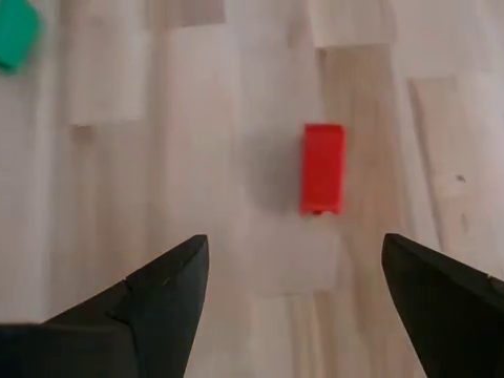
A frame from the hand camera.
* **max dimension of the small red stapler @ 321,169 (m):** 0.038
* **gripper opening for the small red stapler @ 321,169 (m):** 0.019
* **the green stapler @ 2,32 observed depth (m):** 0.160
